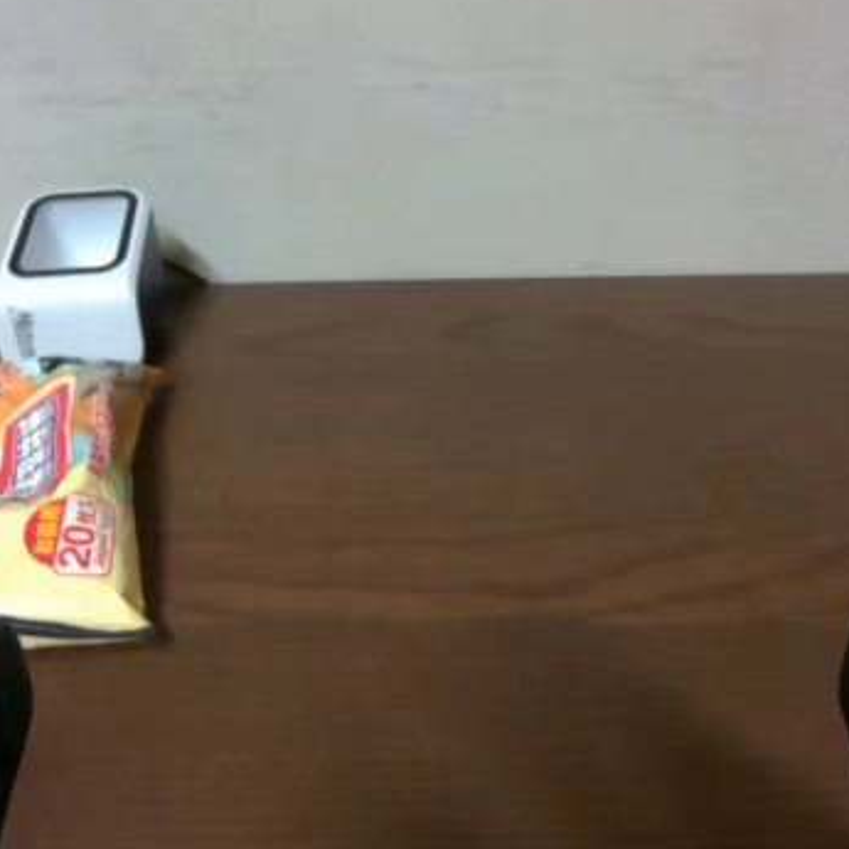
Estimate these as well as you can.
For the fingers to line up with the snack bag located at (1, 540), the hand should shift 16.0 cm to the left.
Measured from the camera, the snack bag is 29.9 cm away.
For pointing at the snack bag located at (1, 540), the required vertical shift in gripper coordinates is down.
